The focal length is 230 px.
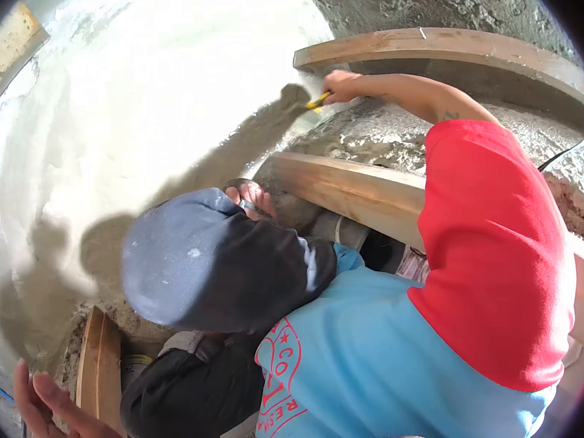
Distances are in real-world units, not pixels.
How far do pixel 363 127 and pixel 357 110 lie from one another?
17.3cm

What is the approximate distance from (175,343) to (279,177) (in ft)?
1.573

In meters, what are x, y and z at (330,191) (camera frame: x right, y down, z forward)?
(0.078, -0.055, 0.441)

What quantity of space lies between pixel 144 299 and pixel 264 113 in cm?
54.9

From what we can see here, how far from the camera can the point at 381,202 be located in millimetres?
339

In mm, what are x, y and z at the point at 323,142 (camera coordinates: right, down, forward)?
(80, -188, 526)

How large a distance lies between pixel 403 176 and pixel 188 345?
40.5cm

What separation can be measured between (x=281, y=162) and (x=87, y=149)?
22.45 inches

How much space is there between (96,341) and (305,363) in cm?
54.1

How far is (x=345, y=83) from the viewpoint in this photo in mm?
407

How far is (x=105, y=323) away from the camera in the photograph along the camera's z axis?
1.350ft

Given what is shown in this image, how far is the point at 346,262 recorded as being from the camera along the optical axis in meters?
0.423

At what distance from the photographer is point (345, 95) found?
43.0 cm

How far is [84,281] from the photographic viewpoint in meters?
0.398

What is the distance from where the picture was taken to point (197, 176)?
0.524 metres

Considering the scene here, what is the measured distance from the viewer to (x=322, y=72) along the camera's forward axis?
59.3 cm

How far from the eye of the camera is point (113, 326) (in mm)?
440

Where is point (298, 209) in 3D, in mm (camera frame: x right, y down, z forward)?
(19, -27, 627)
